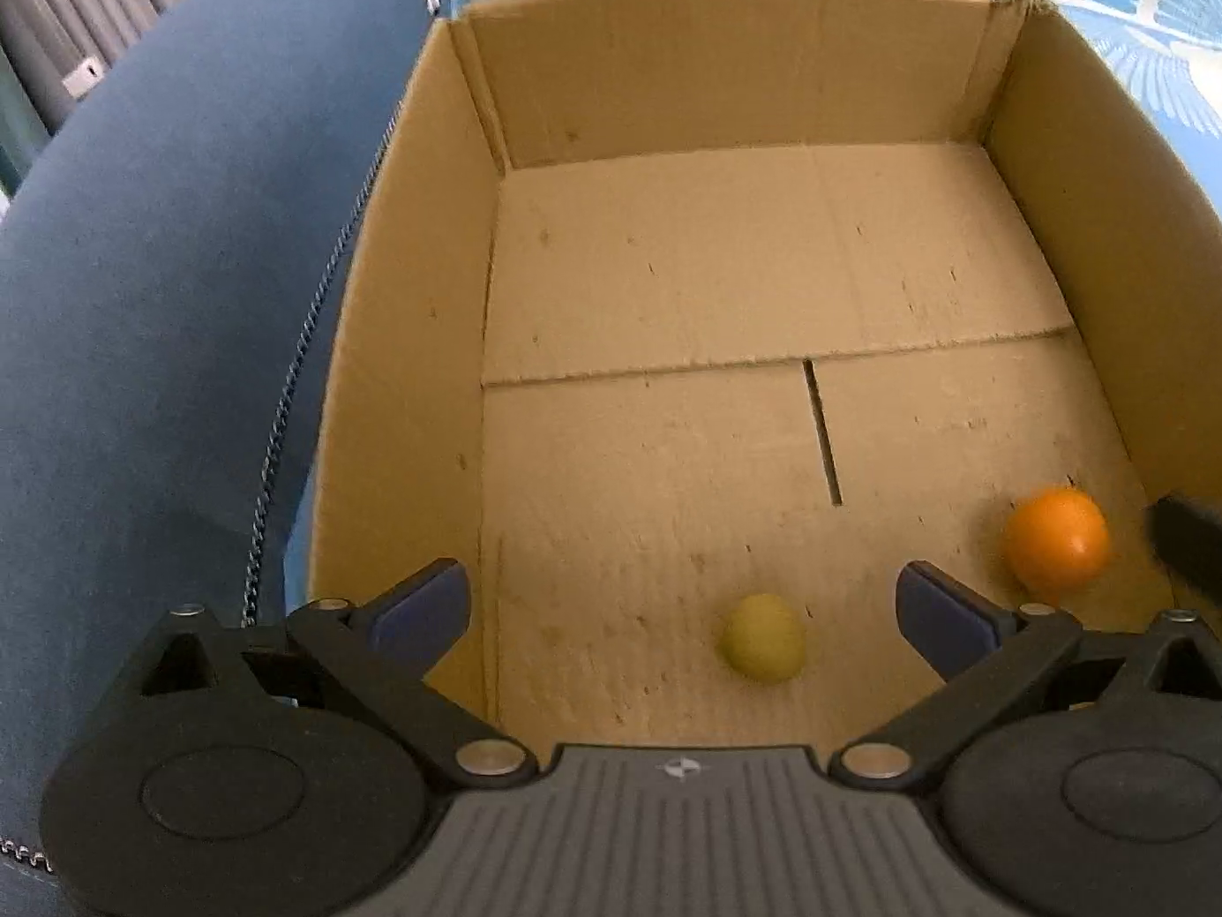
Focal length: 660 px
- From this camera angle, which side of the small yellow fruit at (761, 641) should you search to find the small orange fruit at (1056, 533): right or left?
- right
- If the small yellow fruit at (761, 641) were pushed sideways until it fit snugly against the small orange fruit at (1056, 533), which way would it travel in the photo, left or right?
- right
